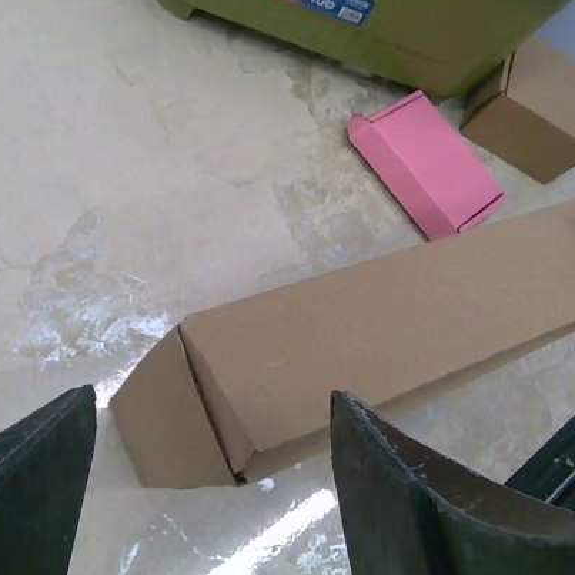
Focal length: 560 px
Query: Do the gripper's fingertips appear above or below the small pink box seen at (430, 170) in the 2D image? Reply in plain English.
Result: The gripper's fingertips appear below the small pink box seen at (430, 170) in the 2D image.
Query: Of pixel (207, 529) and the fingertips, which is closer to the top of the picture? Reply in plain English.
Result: The fingertips are nearer the top of the picture than pixel (207, 529).
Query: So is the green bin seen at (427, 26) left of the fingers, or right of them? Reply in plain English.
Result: I'm going with right.
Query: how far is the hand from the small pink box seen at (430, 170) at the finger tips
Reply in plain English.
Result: Something like 40.6 centimetres.
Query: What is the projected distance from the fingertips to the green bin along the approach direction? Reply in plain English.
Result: Something like 38.9 centimetres.
